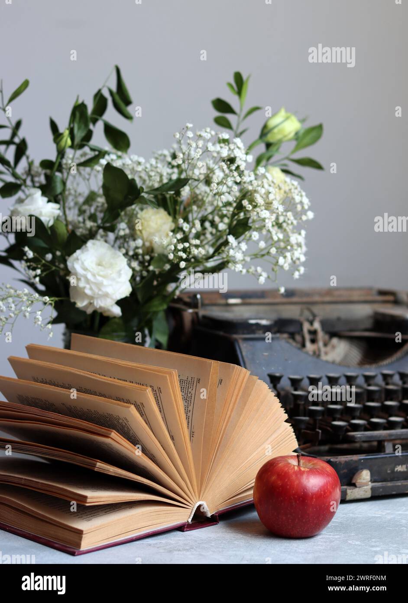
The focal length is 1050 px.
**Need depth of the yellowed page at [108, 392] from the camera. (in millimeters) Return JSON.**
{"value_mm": 872}

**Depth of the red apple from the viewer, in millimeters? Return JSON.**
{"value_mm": 860}

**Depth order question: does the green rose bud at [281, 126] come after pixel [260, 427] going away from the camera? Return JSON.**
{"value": true}

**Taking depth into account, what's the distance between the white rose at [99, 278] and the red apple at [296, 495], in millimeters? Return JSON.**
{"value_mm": 302}

